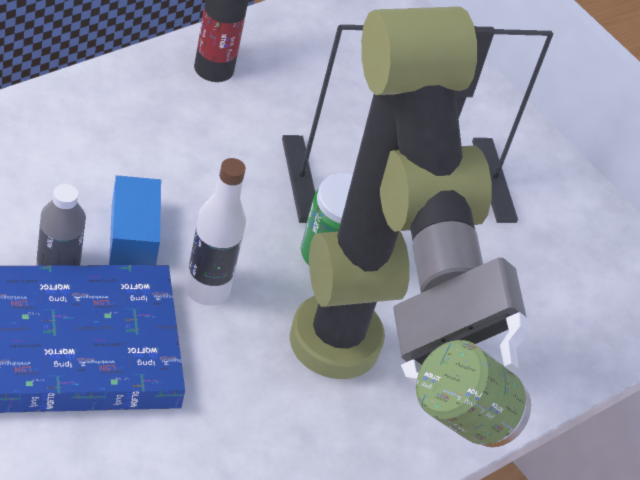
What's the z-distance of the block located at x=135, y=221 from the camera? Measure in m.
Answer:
around 2.15 m
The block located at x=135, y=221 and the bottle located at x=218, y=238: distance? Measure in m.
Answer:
around 0.15 m
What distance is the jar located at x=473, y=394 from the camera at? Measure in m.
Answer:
around 1.65 m
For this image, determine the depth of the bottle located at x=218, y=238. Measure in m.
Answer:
around 2.06 m
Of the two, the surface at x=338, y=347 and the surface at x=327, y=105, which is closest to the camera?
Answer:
the surface at x=338, y=347
